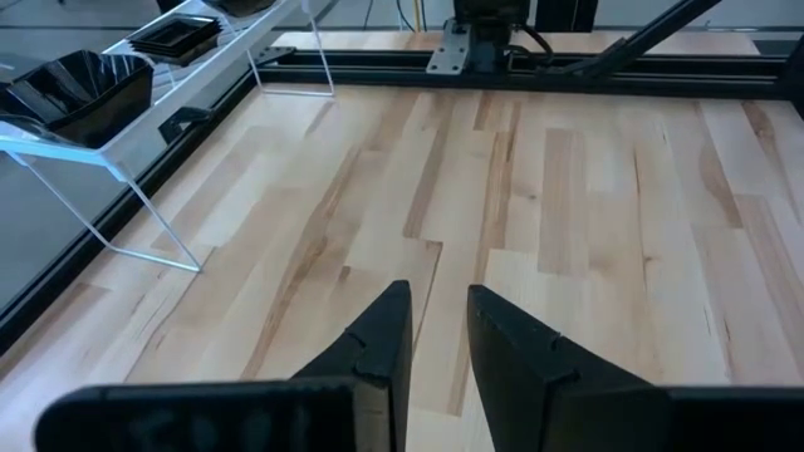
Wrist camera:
Query: Assuming x increases rightward, does the black bowl-like dish @ (59, 104) have a smaller x-coordinate than the image's centre pixel?
1) no
2) yes
Result: 2
Query: Suppose a half-photo thumbnail must include the part of the black bowl-like dish @ (59, 104). Which half, right or left, should it show?
1) left
2) right
Result: 1
